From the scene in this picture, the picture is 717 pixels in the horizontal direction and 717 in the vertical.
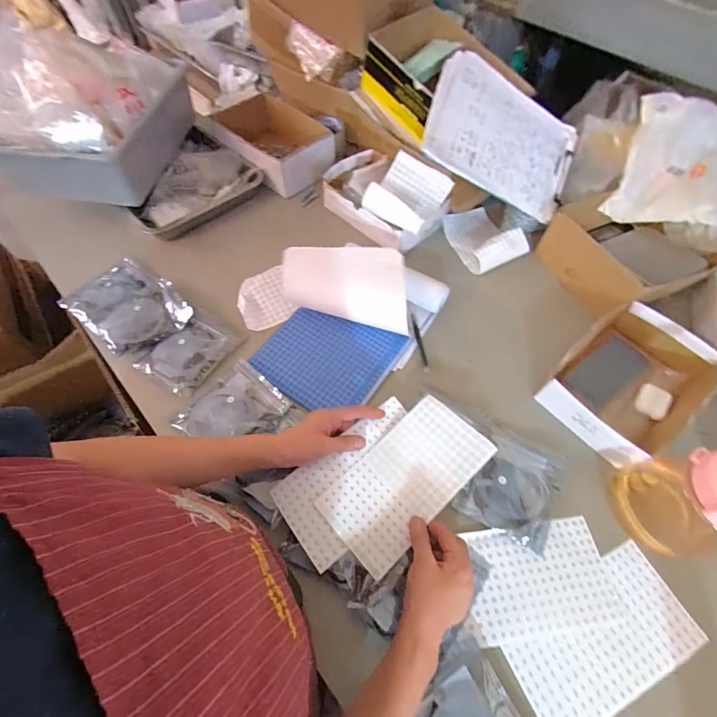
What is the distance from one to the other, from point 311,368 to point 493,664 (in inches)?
18.13

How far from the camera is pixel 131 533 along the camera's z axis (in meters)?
0.228

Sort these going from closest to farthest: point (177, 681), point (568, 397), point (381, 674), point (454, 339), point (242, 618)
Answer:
point (177, 681) < point (242, 618) < point (381, 674) < point (568, 397) < point (454, 339)

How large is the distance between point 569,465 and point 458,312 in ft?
1.003

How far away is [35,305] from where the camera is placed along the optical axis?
3.272 ft

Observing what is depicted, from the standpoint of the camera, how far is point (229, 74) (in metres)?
1.149

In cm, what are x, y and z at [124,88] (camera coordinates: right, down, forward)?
(-45.3, -52.2, 70.2)

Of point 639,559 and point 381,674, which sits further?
point 639,559

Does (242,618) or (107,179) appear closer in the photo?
(242,618)

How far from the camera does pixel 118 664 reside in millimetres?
173

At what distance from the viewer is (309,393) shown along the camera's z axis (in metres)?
0.589

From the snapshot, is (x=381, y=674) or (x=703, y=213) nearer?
(x=381, y=674)

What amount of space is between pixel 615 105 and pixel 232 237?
0.810 m

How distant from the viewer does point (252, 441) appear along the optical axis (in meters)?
0.472

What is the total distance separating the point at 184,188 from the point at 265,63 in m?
0.489

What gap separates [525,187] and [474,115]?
0.535 feet

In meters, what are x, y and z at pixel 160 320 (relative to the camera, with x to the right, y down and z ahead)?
(-0.352, -0.067, 0.636)

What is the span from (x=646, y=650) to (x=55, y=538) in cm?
61.9

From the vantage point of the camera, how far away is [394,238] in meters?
0.703

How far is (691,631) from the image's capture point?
43.6cm

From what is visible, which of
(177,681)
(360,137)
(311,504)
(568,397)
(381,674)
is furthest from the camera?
(360,137)

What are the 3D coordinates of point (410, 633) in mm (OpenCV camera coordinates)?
(52, 278, 357)

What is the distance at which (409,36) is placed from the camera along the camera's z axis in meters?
0.805
